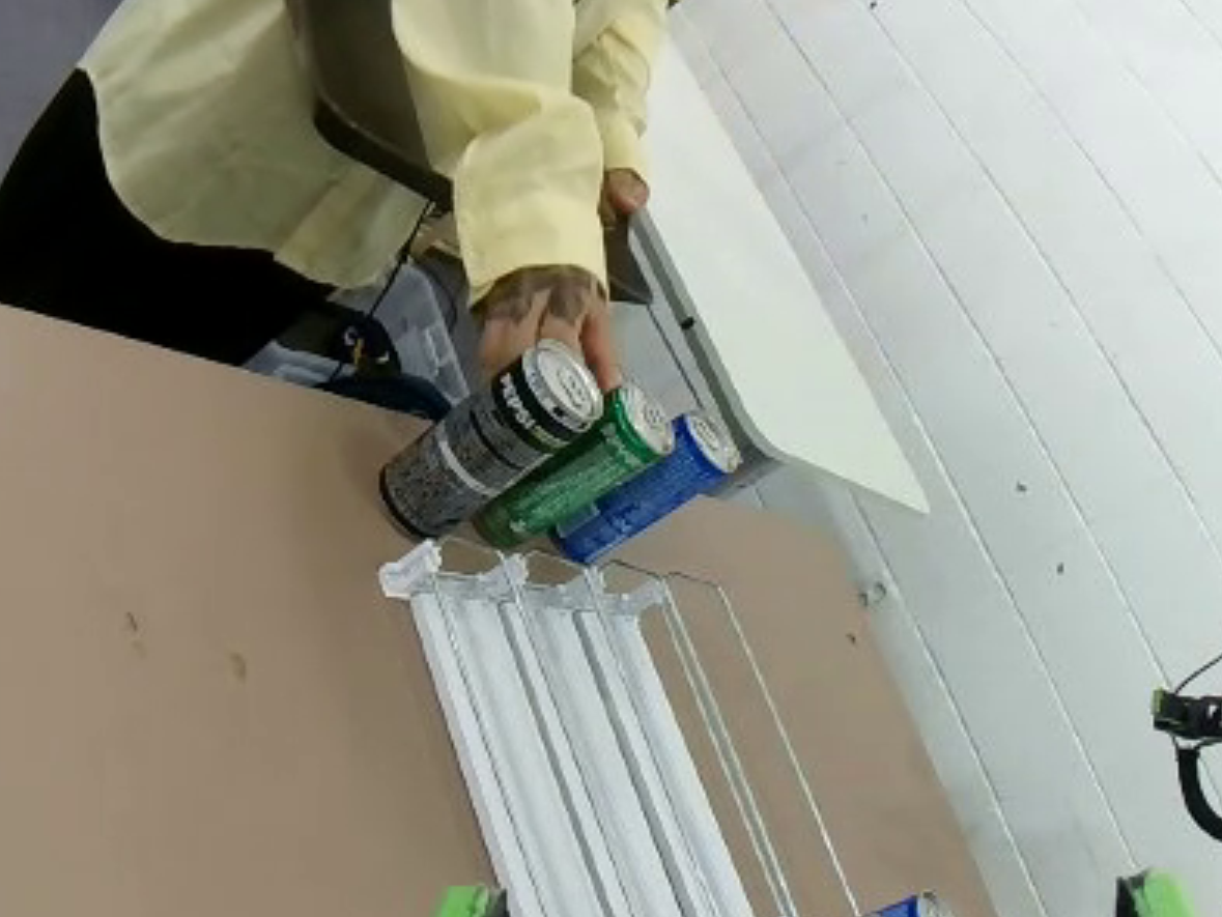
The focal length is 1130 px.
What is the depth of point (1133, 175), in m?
2.006
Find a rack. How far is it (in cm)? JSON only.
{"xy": [567, 669], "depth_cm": 70.8}
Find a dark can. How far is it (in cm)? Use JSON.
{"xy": [539, 405], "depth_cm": 60.0}
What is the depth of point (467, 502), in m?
0.644
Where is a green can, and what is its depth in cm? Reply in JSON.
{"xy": [629, 436], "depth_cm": 67.2}
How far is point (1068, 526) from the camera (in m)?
1.968
